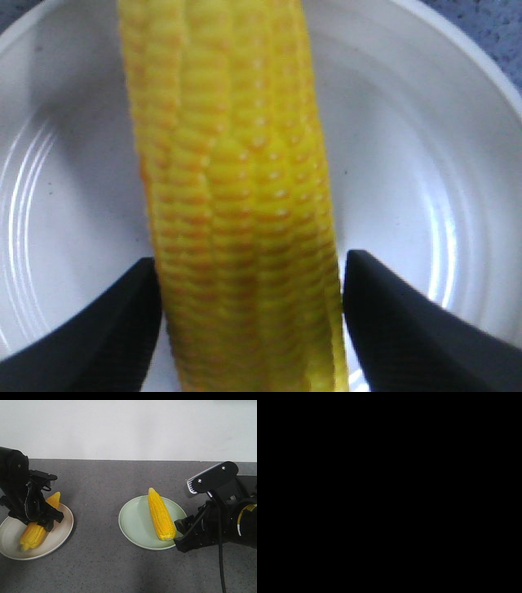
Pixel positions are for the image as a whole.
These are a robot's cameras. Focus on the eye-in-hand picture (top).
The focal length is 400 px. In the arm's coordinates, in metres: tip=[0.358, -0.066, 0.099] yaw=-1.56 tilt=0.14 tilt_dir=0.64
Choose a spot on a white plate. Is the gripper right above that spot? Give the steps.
White plate: at (424, 163)
Going straight down, the gripper lands at: (251, 283)
Offset right in the picture ≈ 0.049 m
Offset up in the picture ≈ 0.036 m
Picture right, in the arm's axes = (cos(yaw), sin(yaw)) = (cos(-1.56), sin(-1.56)) = (0.011, -1.000)
Picture up, in the arm's axes = (-sin(yaw), cos(yaw)) = (1.000, 0.011)
Move = offset right · picture right + offset up · picture up = 0.049 · (0.011, -1.000) + 0.036 · (1.000, 0.011) = (0.037, -0.049) m
Target = tip + move = (0.358, -0.066) + (0.037, -0.049) = (0.395, -0.115) m
Distance to move = √(0.037² + (-0.049)²) = 0.061 m
Lined up (within 0.02 m)? 0.061 ≥ 0.02, so no
